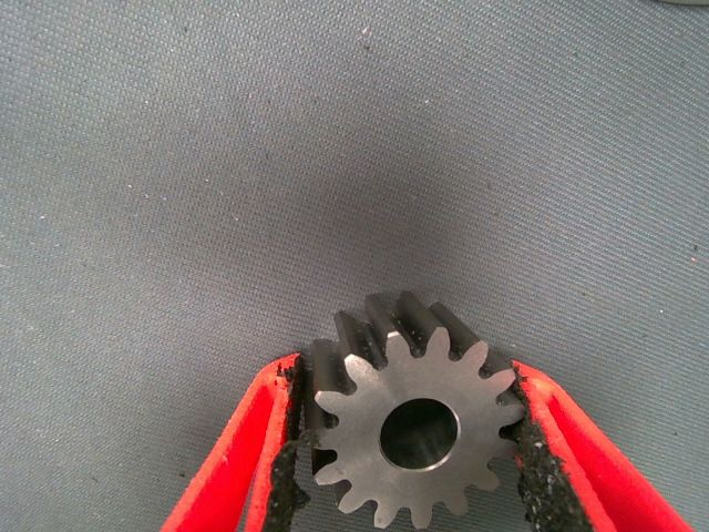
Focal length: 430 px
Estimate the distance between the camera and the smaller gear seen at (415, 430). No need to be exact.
86 millimetres
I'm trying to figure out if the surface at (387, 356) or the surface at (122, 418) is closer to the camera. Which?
the surface at (387, 356)
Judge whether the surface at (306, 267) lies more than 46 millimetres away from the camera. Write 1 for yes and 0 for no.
1
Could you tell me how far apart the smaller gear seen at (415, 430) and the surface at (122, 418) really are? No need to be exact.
68 millimetres
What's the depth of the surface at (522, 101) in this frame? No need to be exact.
98 millimetres
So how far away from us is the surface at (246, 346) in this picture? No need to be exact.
100 millimetres
